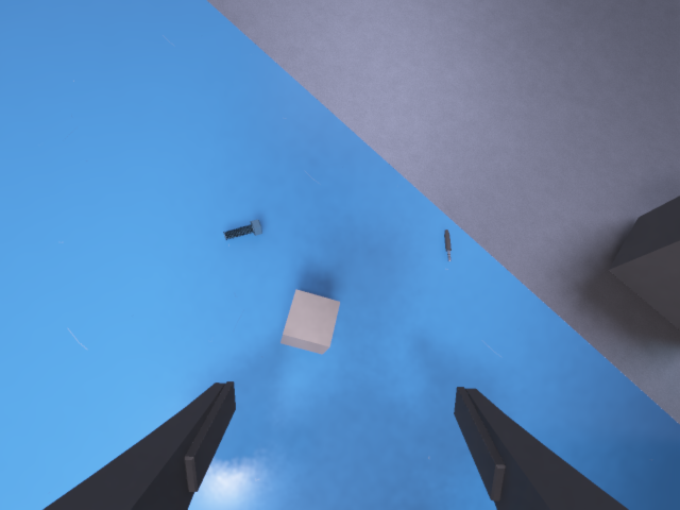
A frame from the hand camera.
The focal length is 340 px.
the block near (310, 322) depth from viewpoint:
29cm
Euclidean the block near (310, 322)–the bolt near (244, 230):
12cm
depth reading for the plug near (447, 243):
40cm
